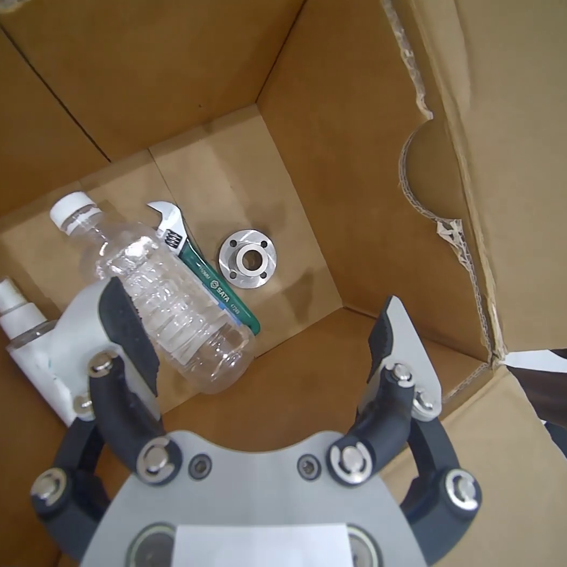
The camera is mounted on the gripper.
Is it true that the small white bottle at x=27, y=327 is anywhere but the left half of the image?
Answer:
no
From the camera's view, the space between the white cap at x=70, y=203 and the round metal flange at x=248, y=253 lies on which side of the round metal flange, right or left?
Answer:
left
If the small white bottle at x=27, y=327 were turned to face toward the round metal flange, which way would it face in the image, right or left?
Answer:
right
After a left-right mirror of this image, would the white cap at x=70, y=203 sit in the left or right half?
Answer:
right
